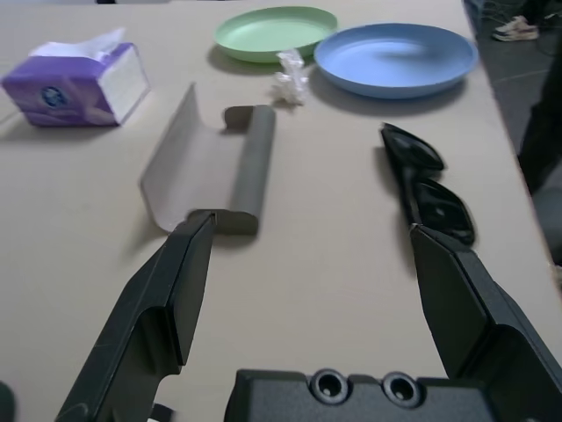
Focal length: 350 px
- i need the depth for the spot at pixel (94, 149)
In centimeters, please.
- ~37.0 centimeters
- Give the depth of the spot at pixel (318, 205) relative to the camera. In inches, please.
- ~11.4 inches
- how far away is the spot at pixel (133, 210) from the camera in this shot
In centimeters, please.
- ~30.0 centimeters
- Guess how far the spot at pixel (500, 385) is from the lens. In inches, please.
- ~3.1 inches
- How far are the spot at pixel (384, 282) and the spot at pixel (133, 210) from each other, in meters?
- ~0.213 meters
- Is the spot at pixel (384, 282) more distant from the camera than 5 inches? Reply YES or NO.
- YES
